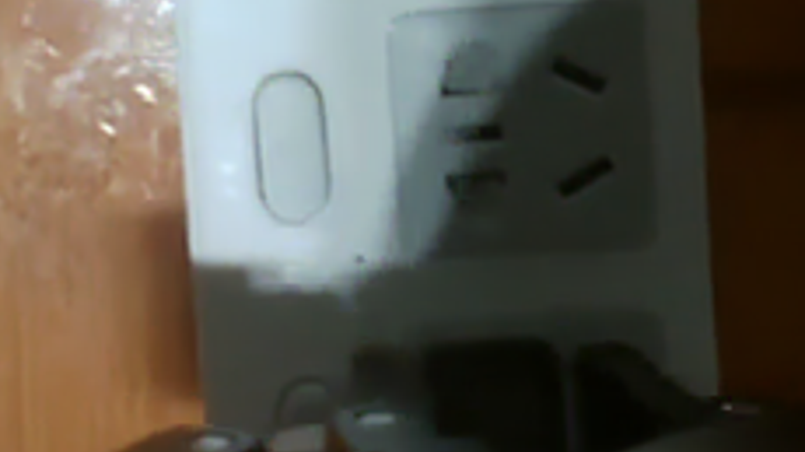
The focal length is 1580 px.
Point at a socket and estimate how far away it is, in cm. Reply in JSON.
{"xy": [519, 82], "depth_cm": 20.9}
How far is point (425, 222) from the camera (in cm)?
21.1
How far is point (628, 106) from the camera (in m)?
0.209
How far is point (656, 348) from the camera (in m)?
0.211
